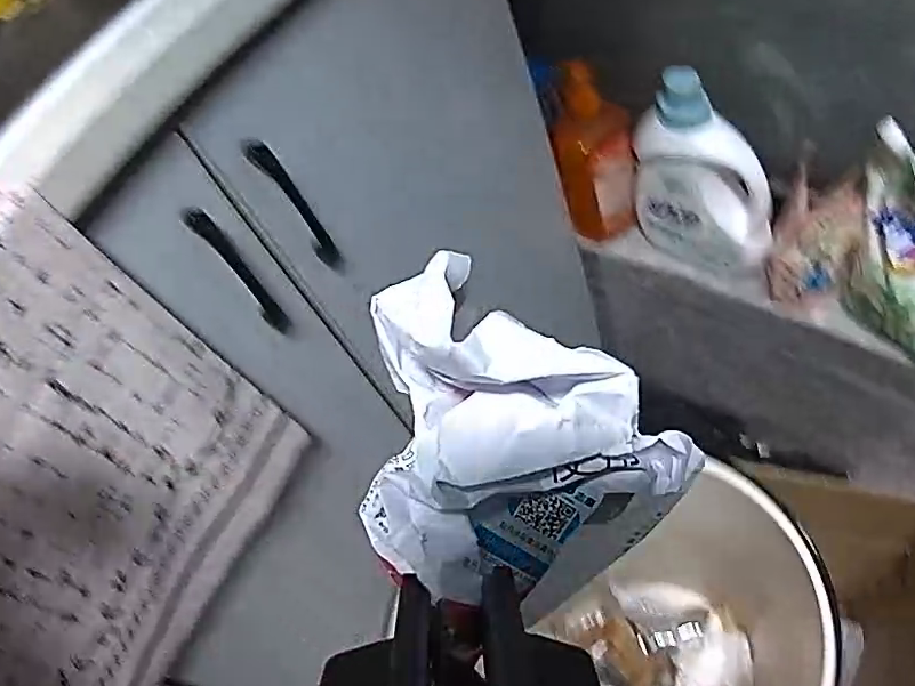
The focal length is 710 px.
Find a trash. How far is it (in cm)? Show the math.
Position in the image: (530, 469)
Edge pixels: (405, 573), (563, 345)
Span in the image = sqrt((563 - 405)**2 + (573 - 345)**2) = 277 px
Physical span ~ 5.3 cm
Depth = focal length * physical span / span in the image = 710 * 5.3 / 277 = 13.6 cm
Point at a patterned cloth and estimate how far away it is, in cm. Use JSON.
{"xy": [86, 469], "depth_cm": 39.0}
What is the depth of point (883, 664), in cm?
58.7
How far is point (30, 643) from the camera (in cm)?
38.4
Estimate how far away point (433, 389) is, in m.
0.13
